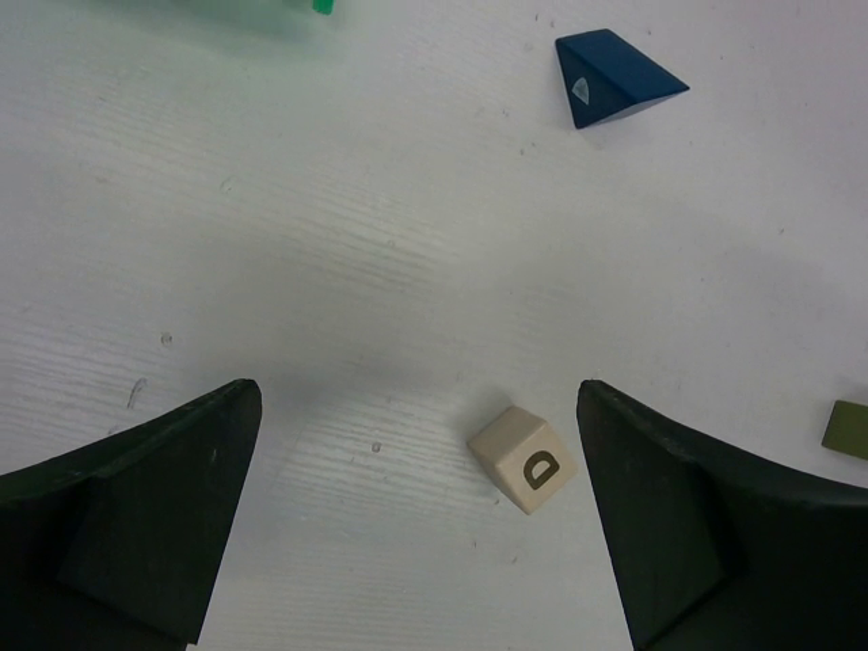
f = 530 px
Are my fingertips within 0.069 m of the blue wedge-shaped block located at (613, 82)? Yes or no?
no

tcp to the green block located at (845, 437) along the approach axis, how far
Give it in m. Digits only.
0.08

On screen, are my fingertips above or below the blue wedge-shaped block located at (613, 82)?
below

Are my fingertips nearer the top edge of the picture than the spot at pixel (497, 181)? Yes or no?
no

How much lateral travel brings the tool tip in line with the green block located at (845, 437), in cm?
right: 25

